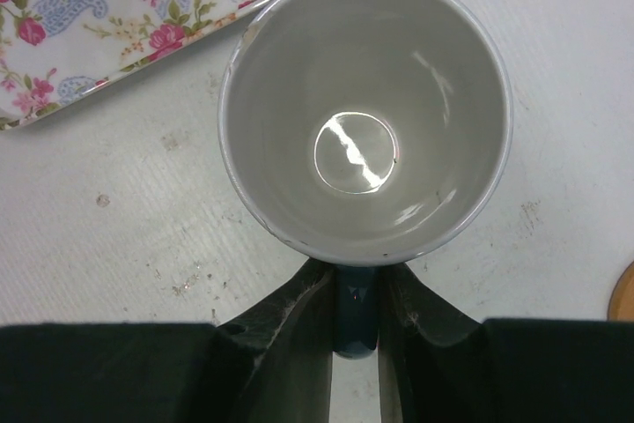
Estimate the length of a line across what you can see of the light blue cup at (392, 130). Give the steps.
True size ≈ 8.1 cm
Edges: (255, 217), (501, 62)
Apparent size = √((501 − 255)² + (217 − 62)²) = 291 px
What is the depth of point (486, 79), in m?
0.113
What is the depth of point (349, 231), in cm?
13.2
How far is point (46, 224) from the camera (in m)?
0.197
